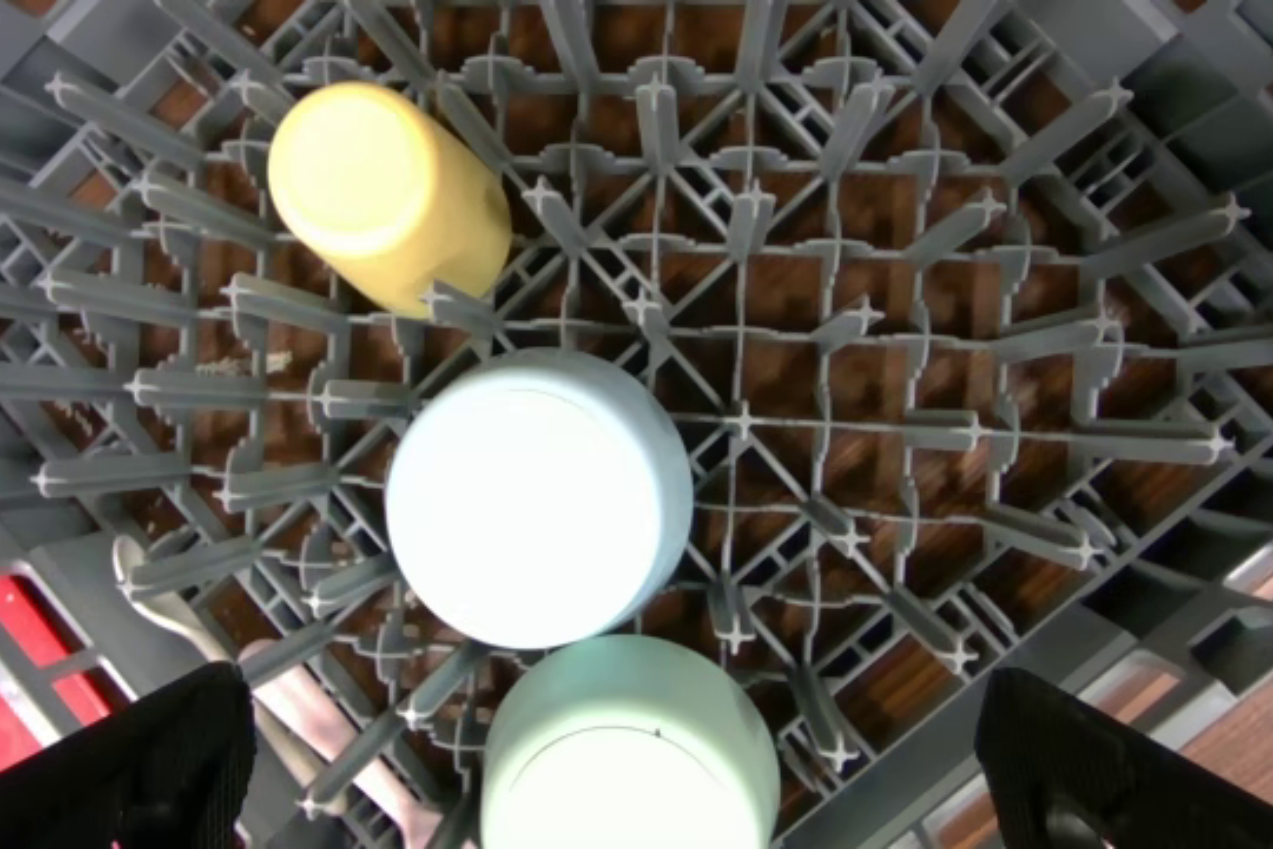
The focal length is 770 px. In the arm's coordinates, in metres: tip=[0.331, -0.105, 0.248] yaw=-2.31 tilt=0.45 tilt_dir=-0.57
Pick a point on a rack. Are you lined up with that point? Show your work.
Rack: at (1000, 354)
Where the gripper would land: (657, 531)
Gap right in the picture ≈ 0.143 m
Gap up in the picture ≈ 0.068 m
Picture right, in the arm's axes = (cos(yaw), sin(yaw)) = (cos(-2.31), sin(-2.31)) = (-0.674, -0.739)
Picture up, in the arm's axes = (-sin(yaw), cos(yaw)) = (0.739, -0.674)
Move = gap right · picture right + gap up · picture up = 0.143 · (-0.674, -0.739) + 0.068 · (0.739, -0.674) = (-0.046, -0.152) m
Target = tip + move = (0.331, -0.105) + (-0.046, -0.152) = (0.285, -0.257) m
Length of the move = √((-0.046)² + (-0.152)²) = 0.159 m
Lined up (within 0.02 m)? 0.159 ≥ 0.02, so no
